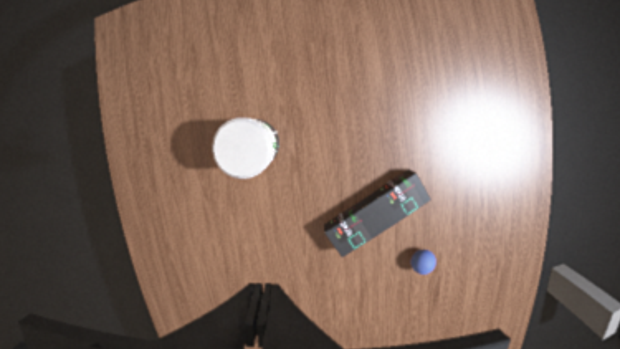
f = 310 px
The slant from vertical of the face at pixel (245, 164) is 89 degrees.
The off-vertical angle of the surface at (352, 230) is 90 degrees.
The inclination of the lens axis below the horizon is 81 degrees.
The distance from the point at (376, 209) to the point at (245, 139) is 215 mm.
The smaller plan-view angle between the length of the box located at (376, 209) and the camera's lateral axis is 34 degrees.
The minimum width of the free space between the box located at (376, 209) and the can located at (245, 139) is 131 mm.
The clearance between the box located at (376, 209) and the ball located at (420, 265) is 75 mm.
